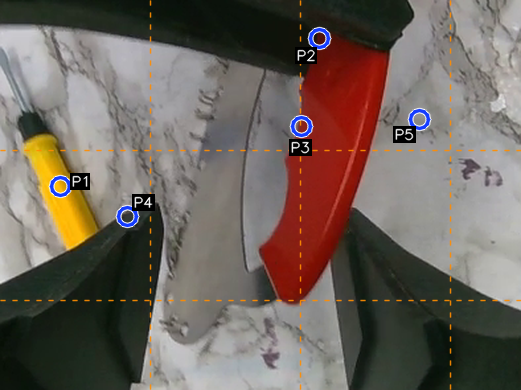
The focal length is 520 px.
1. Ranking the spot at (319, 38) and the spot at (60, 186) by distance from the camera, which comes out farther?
the spot at (60, 186)
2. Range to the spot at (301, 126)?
5.5 inches
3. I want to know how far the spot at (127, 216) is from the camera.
5.4 inches
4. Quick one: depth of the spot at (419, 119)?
10.0 inches
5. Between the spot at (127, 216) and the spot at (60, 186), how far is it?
6.7 inches
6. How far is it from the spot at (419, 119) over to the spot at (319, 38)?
4.9 inches
